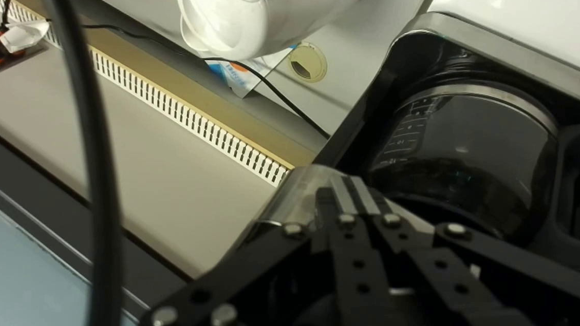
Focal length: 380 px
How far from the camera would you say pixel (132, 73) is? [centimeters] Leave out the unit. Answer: 62.6
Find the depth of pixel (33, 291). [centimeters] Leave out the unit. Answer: 52.5
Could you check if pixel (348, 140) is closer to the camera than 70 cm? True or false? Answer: true
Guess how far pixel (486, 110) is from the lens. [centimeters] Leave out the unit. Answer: 31.7
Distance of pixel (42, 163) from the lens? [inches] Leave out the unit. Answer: 22.9
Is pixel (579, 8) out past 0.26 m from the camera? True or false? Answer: true
